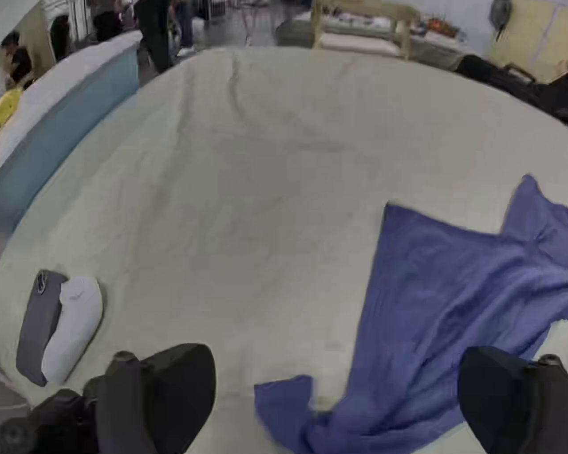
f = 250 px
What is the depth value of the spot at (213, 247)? about 0.290 m
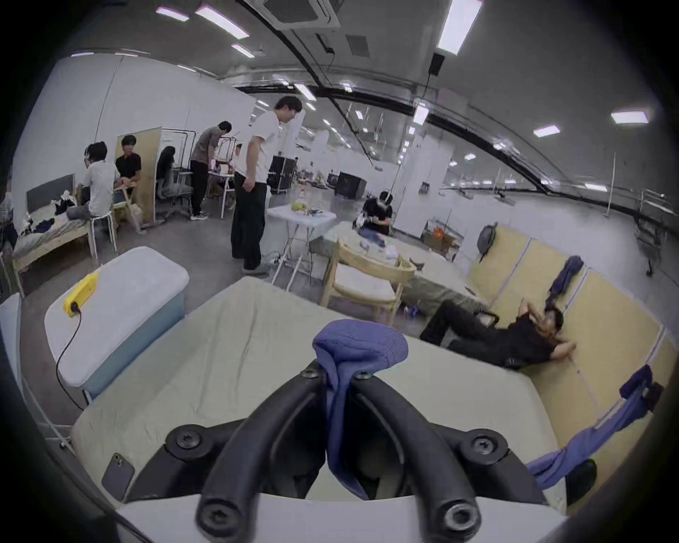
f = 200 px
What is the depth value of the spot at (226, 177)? about 2.697 m
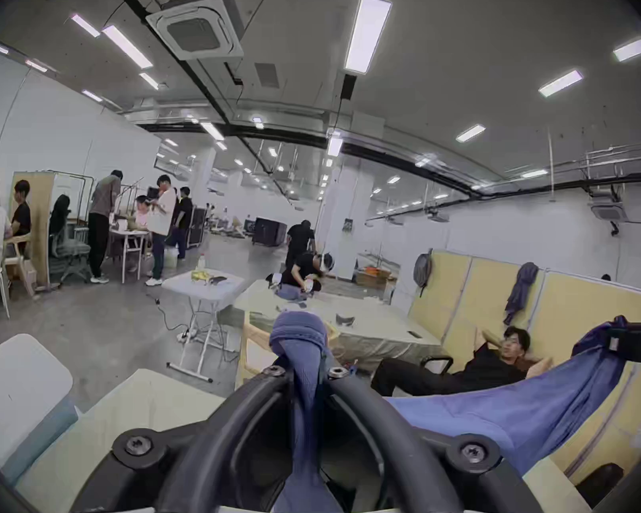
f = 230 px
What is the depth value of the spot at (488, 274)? about 1.841 m
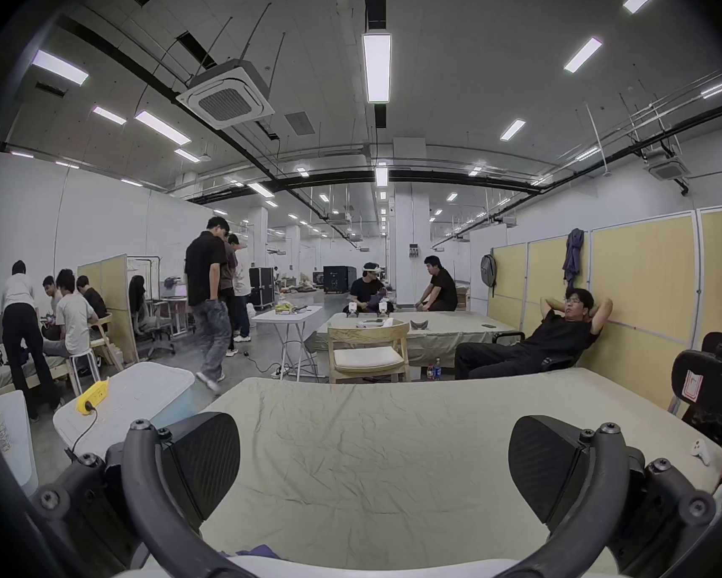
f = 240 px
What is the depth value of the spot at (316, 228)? about 8.205 m
